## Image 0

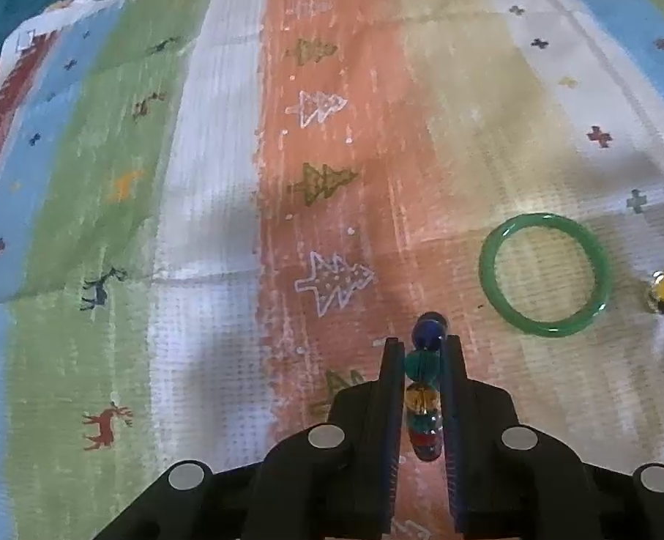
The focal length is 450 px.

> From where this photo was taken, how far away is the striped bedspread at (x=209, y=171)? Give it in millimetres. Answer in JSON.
{"estimate_mm": 287}
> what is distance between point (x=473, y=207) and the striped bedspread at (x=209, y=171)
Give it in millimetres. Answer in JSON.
{"estimate_mm": 171}
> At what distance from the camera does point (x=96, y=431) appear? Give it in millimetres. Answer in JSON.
{"estimate_mm": 215}
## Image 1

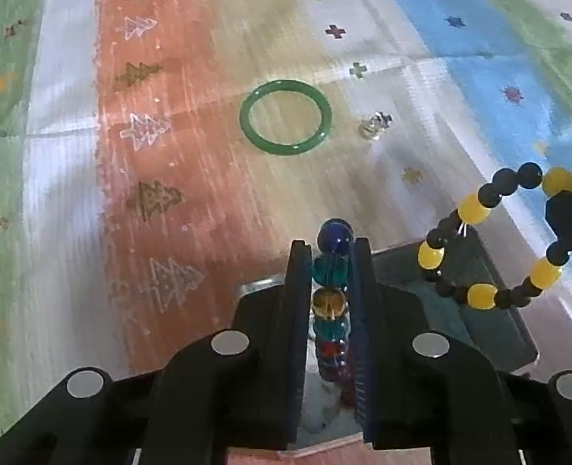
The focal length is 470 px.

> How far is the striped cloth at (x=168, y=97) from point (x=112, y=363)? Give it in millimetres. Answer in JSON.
{"estimate_mm": 223}
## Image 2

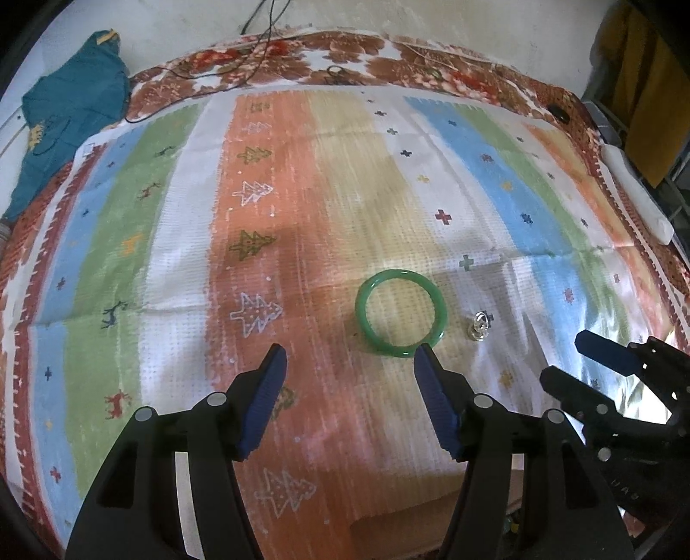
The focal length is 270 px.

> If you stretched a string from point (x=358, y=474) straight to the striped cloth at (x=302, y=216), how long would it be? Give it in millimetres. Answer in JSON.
{"estimate_mm": 224}
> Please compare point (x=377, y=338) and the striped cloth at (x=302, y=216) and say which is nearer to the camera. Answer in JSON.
{"estimate": "point (x=377, y=338)"}
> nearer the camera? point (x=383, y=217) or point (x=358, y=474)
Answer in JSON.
{"estimate": "point (x=358, y=474)"}
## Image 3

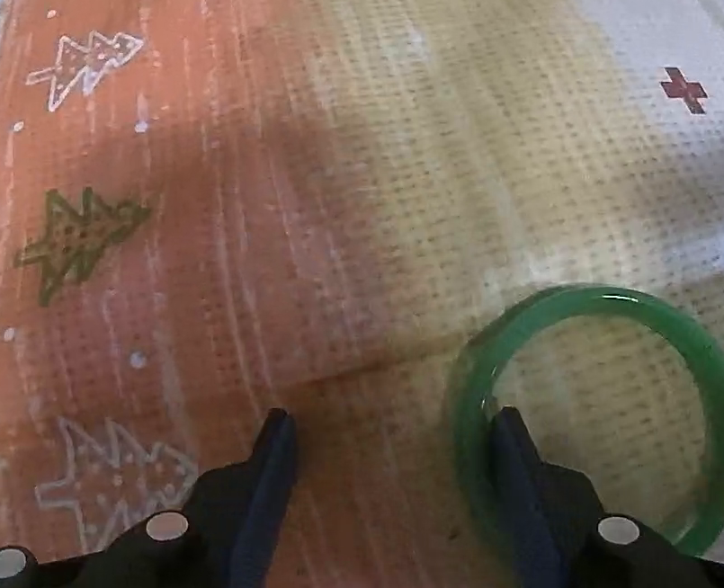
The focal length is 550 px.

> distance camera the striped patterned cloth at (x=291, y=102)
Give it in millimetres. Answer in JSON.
{"estimate_mm": 150}
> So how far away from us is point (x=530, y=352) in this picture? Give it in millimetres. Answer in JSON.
{"estimate_mm": 122}
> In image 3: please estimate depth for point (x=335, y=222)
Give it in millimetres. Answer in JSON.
{"estimate_mm": 134}
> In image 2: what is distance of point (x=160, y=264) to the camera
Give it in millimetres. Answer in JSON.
{"estimate_mm": 201}
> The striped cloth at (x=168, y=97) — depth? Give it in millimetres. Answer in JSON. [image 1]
{"estimate_mm": 375}
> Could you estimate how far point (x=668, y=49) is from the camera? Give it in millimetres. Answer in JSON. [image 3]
{"estimate_mm": 161}
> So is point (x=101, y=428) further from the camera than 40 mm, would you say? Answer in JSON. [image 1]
{"estimate": true}
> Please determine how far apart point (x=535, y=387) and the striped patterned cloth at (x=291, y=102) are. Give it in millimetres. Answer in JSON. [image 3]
{"estimate_mm": 101}
